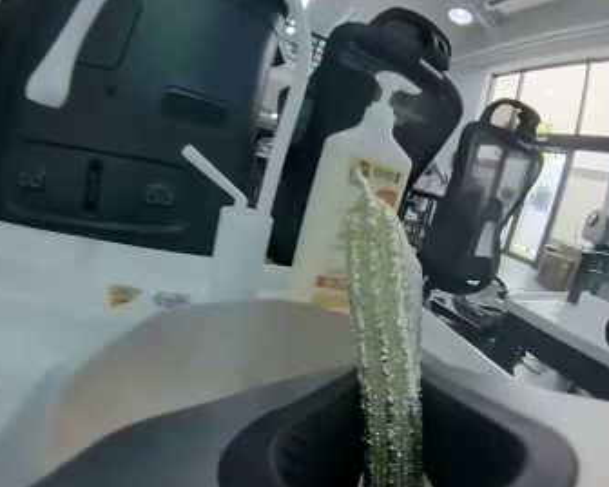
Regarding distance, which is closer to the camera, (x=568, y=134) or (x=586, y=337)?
(x=586, y=337)

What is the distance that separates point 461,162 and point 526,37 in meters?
5.411

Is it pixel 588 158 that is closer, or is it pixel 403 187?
pixel 403 187

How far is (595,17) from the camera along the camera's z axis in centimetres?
185.8

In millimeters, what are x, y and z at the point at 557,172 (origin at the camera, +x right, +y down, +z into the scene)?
(4471, -1325, 3447)

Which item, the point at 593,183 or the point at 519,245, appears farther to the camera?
the point at 519,245

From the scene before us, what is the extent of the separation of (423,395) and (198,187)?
1.697 feet

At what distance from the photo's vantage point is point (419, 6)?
13.812 feet

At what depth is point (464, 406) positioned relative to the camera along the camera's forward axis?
0.059 meters

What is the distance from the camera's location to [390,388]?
0.234 ft

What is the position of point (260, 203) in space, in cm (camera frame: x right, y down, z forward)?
(-4.7, -4.1, 29.2)

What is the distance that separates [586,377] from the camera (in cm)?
32.3

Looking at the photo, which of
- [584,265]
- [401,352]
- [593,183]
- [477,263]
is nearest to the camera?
[401,352]

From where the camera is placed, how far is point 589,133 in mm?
2756

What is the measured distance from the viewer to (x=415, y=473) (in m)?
0.072

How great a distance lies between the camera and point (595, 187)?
8.970 feet

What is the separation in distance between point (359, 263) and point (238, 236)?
219 millimetres

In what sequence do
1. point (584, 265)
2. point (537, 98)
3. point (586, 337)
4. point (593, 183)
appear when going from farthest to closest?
point (537, 98)
point (593, 183)
point (584, 265)
point (586, 337)

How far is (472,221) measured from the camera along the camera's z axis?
94.0 centimetres

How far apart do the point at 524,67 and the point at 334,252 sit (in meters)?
6.822

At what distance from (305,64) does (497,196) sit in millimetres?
1050

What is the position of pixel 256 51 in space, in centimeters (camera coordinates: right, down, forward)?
(-11.2, -36.7, 48.1)

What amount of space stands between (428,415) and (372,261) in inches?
2.10
